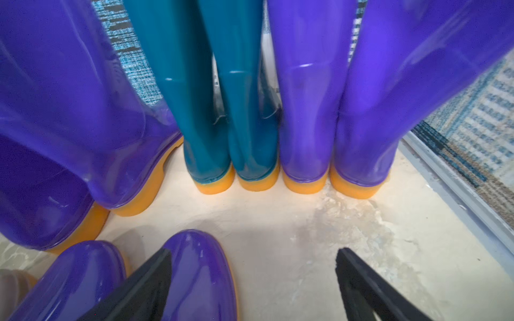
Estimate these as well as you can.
[INFO] the purple boot at (429, 57) distance (gripper tips): 6.1 inches
